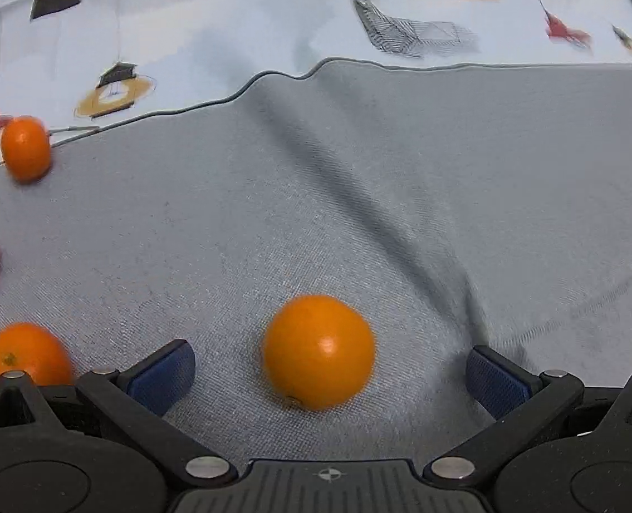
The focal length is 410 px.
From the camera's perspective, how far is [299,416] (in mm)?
127

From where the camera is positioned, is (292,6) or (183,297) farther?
(292,6)

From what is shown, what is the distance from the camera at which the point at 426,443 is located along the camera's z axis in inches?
4.69

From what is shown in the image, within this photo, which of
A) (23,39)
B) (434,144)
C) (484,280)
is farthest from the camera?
(23,39)

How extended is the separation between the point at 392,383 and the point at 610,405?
0.238ft

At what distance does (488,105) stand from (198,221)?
0.184 meters

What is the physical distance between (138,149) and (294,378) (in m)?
0.168

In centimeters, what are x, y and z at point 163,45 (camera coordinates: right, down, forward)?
(-12.6, -17.1, 29.4)

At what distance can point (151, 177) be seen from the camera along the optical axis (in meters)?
0.202

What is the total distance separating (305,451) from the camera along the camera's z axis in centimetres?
12.1

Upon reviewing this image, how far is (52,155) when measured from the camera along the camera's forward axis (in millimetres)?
224

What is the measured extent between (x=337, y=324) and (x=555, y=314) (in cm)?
9.0

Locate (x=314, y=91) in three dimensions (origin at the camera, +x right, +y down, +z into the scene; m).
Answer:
(-0.001, -0.095, 0.229)

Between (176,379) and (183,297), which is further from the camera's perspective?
(183,297)

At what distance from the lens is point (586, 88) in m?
0.259

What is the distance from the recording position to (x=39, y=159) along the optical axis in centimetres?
20.1

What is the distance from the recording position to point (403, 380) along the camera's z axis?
13.2 cm

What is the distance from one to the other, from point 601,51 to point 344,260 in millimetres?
378

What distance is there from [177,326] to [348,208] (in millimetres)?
86

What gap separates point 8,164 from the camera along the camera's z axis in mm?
194

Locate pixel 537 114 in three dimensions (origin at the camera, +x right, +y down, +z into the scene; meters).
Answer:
(0.140, -0.090, 0.227)

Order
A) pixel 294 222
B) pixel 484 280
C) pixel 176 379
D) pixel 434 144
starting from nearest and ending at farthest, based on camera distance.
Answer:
pixel 176 379, pixel 484 280, pixel 294 222, pixel 434 144

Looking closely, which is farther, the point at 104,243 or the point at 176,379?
the point at 104,243
